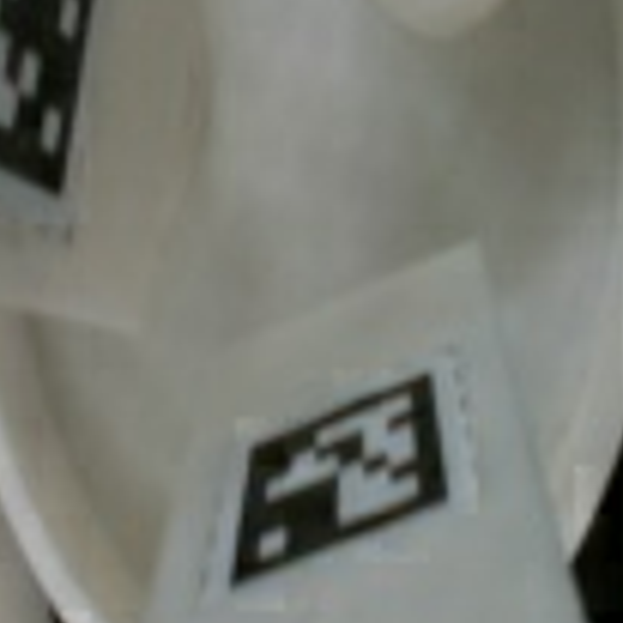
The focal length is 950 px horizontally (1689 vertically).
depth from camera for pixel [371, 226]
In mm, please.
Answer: Maybe 149mm.
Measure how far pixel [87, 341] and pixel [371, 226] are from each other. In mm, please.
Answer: Roughly 46mm.
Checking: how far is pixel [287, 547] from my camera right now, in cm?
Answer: Roughly 8.6cm from the viewpoint.
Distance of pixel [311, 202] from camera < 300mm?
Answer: Yes
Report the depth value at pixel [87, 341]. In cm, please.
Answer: 15.2cm.
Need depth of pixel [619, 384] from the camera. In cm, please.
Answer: Roughly 12.6cm.
